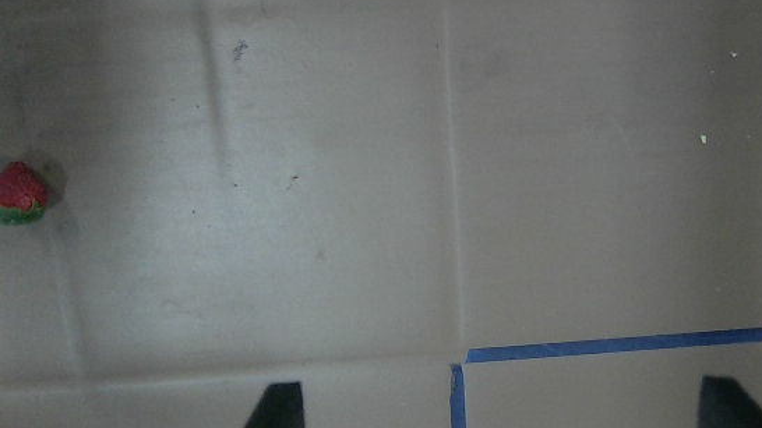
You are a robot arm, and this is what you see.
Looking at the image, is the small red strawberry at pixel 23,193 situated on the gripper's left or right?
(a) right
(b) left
(b)
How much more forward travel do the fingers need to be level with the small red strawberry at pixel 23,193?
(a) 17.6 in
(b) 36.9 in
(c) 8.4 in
(c)
